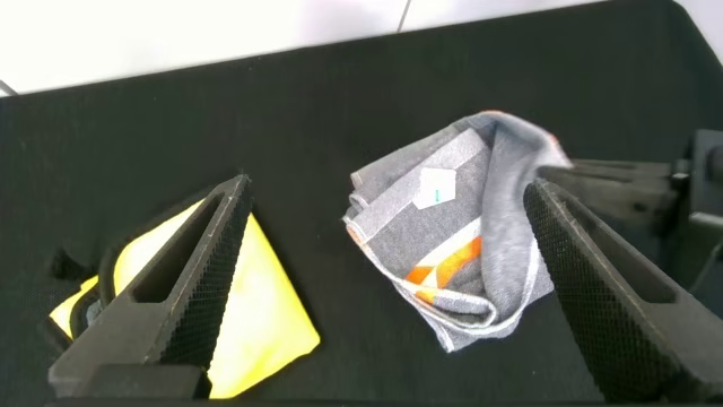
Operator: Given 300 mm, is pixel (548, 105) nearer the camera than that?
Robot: No.
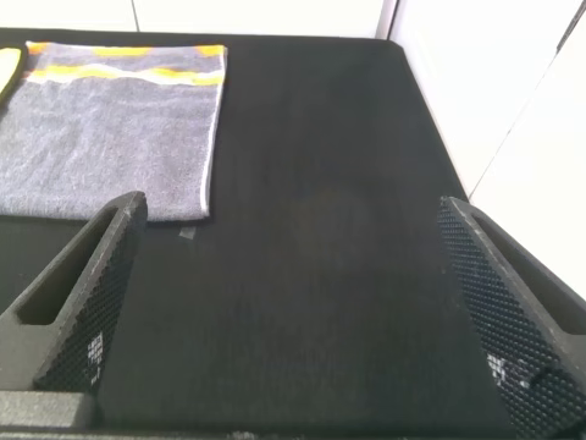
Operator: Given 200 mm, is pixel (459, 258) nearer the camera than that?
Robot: Yes.
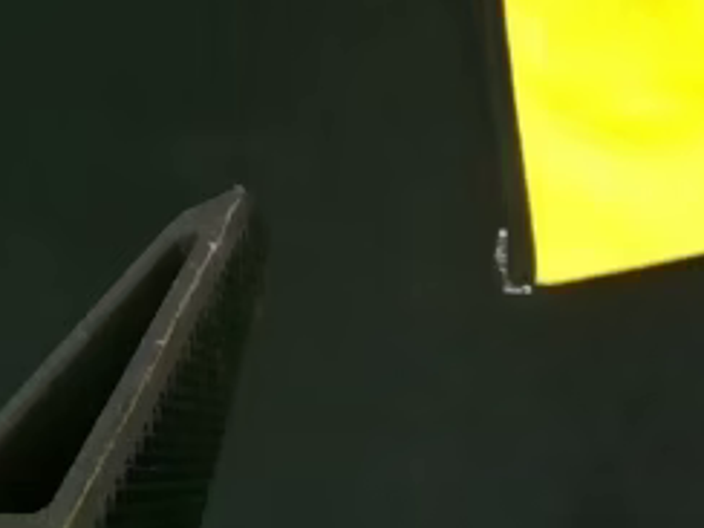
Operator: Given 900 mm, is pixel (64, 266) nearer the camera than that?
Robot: Yes.
